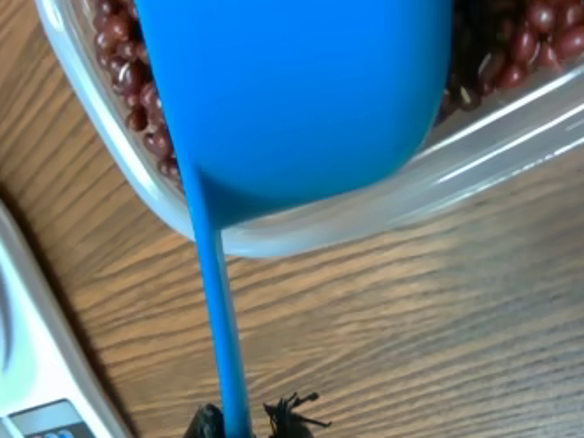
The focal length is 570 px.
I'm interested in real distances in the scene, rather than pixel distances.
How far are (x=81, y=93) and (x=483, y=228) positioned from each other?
12.6cm

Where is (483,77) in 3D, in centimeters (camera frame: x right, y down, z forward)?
(4.1, -3.0, 12.4)

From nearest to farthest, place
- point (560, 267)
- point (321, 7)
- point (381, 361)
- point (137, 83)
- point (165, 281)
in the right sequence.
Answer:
point (321, 7) < point (137, 83) < point (560, 267) < point (381, 361) < point (165, 281)

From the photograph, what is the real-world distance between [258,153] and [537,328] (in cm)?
13.5

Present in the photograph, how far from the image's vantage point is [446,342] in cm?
20.1

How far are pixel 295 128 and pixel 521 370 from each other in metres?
0.14

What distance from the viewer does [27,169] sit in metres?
0.28

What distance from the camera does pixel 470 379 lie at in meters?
0.20

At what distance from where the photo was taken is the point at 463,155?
0.12m

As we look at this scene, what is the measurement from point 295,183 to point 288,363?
0.16m

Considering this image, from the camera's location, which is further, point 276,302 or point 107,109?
point 276,302

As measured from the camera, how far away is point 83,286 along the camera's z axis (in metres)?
0.28

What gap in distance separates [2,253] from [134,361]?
8.4cm

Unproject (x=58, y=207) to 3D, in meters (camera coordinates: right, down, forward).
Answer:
(-0.115, -0.006, 0.275)

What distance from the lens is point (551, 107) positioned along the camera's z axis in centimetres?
10.9

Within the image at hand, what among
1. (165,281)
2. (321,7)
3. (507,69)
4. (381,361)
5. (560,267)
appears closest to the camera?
(321,7)

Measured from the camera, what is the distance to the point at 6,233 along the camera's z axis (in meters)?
0.28

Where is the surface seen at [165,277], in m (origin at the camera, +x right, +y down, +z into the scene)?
(-0.057, 0.027, 0.255)

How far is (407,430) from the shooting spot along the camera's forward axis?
21.8 centimetres

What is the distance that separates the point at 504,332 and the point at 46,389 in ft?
0.74

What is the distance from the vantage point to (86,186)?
262 millimetres

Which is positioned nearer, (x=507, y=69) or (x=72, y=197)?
(x=507, y=69)

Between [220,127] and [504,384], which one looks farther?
[504,384]
